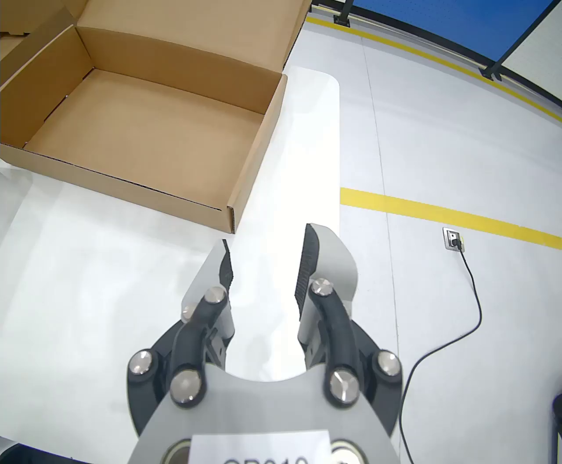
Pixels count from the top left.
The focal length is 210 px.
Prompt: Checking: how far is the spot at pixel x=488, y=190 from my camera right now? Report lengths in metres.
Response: 1.078m.

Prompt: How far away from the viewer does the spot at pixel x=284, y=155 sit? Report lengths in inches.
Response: About 11.9in.

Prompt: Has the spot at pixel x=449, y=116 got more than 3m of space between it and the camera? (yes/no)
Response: no

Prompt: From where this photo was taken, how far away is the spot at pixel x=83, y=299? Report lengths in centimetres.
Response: The spot at pixel x=83, y=299 sits about 20.8cm away.

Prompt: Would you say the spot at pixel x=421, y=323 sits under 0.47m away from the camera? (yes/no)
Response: no

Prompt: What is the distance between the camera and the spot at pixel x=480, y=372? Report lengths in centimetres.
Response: It's about 72.7cm away.

